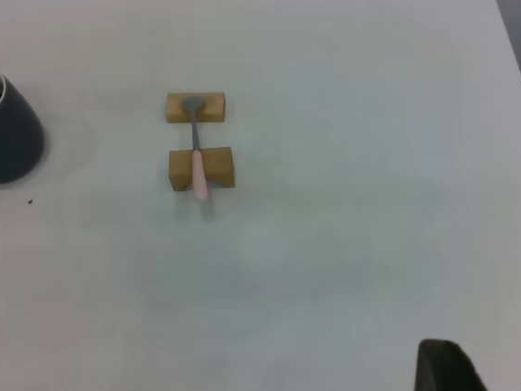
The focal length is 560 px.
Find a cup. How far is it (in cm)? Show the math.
Location: (11, 129)
Edge pixels: (11, 84), (11, 180)
Size in the image = 180 − 84 = 96 px
Physical size ≈ 9.7 cm
Depth = focal length × physical size / size in the image = 560 × 9.7 / 96 = 56.6 cm
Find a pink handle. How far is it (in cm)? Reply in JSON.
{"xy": [199, 183], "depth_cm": 53.0}
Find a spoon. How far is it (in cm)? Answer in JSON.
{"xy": [191, 105], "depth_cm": 60.7}
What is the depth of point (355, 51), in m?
0.67
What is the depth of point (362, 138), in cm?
59.8
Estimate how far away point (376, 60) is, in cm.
65.7
